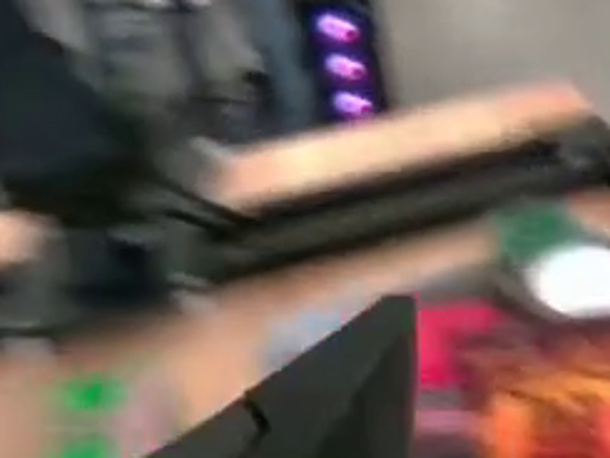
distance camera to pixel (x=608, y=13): 297 centimeters
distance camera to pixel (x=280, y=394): 8 centimeters
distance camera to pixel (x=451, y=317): 38 centimeters
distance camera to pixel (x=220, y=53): 272 centimeters
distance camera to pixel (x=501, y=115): 70 centimeters
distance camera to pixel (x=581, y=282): 34 centimeters
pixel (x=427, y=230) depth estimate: 58 centimeters
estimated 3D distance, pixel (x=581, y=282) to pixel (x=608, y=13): 296 centimeters
